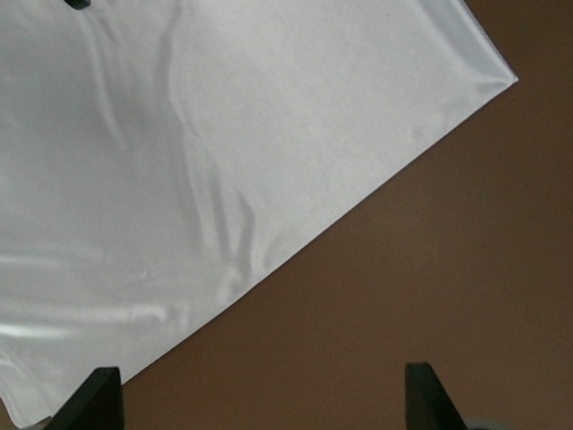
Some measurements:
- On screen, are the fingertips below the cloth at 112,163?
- Yes
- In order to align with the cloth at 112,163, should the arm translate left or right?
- Left
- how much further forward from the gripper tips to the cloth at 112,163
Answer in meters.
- ~0.389 m
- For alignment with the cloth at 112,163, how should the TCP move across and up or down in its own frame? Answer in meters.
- Left by 0.193 m, up by 0.052 m
